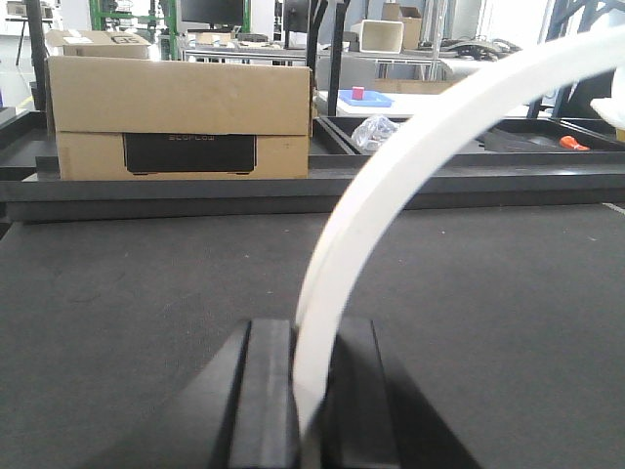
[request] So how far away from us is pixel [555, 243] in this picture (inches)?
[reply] It's roughly 36.6 inches from the lens.
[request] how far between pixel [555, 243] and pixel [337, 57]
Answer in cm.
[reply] The distance is about 122.3 centimetres.
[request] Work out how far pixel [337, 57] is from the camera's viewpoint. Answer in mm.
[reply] It's roughly 1891 millimetres from the lens.
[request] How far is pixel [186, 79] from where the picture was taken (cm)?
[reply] Close to 85.9 centimetres.
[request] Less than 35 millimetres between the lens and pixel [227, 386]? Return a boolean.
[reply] False
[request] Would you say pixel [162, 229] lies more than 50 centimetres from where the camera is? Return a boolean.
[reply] True
